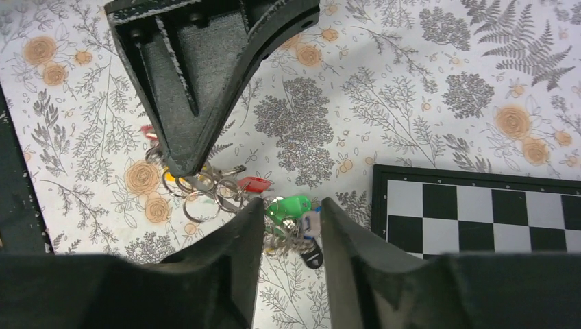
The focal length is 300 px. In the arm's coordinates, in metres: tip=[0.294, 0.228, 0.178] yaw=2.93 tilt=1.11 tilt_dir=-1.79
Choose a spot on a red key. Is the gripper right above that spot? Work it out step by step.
Red key: at (259, 184)
Spot straight below the gripper: (293, 222)
Gap right in the image: about -0.036 m
Gap up in the image: about 0.041 m
Image right, in the arm's axes = (cos(yaw), sin(yaw)) = (cos(2.93), sin(2.93)) = (-0.978, 0.210)
Image up, in the arm's axes = (-sin(yaw), cos(yaw)) = (-0.210, -0.978)
Move = gap right * image right + gap up * image up = -0.036 * (-0.978, 0.210) + 0.041 * (-0.210, -0.978) = (0.027, -0.048) m
New position = tip + move = (0.294, 0.228) + (0.027, -0.048) = (0.321, 0.180) m
Length of the move = sqrt(0.027^2 + (-0.048)^2) = 0.055 m
Lined up (within 0.02 m)? 0.055 >= 0.02, so no
